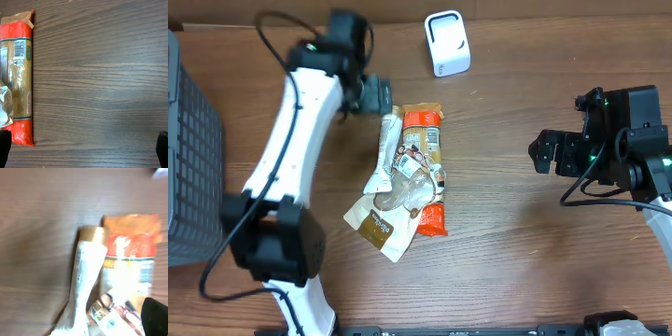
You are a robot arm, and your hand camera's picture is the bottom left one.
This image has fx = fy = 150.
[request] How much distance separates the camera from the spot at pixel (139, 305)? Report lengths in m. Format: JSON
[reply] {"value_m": 0.094}
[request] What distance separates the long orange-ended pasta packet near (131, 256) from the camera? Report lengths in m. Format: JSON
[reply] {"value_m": 0.260}
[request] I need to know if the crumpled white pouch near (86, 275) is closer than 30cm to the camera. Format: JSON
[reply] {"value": true}
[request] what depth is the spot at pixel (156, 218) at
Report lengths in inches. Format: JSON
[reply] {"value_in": 11.5}
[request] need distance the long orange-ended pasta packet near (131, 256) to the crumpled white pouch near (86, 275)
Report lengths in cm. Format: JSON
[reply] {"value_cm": 8.2}
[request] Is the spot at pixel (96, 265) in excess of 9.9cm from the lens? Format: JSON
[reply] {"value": true}
